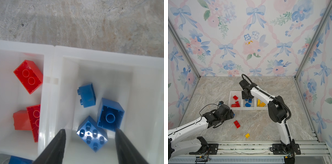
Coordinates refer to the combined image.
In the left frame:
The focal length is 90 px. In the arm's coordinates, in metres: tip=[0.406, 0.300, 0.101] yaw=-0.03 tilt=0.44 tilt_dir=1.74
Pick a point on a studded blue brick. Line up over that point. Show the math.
Studded blue brick: pixel (92, 140)
Spot straight below the gripper: (97, 109)
Error right in the image ≈ -0.007 m
Error up in the image ≈ -0.046 m
Image right, in the arm's axes = (cos(yaw), sin(yaw)) = (cos(-0.03), sin(-0.03)) = (1.000, -0.030)
Image up, in the arm's axes = (-sin(yaw), cos(yaw)) = (0.030, 1.000)
Move = error right × image right + error up × image up = -0.007 × (1.000, -0.030) + (-0.046) × (0.030, 1.000) = (-0.008, -0.046) m
New position = tip + move = (0.406, 0.300) + (-0.008, -0.046) = (0.398, 0.254) m
Length of the move = √((-0.008)² + (-0.046)²) = 0.047 m
Lined up already (within 0.02 m)? 0.047 ≥ 0.02, so no
